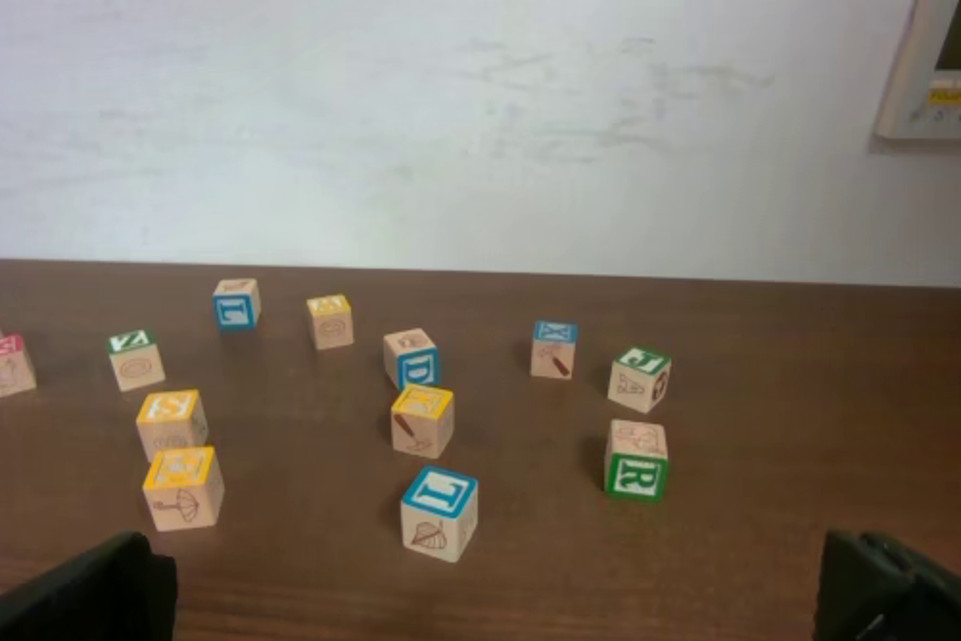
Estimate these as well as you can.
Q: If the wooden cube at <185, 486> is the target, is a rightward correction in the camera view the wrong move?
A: yes
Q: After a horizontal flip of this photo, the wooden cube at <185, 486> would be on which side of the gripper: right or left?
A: right
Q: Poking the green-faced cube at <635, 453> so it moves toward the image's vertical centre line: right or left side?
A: right
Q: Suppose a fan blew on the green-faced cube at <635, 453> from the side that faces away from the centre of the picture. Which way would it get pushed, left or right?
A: left
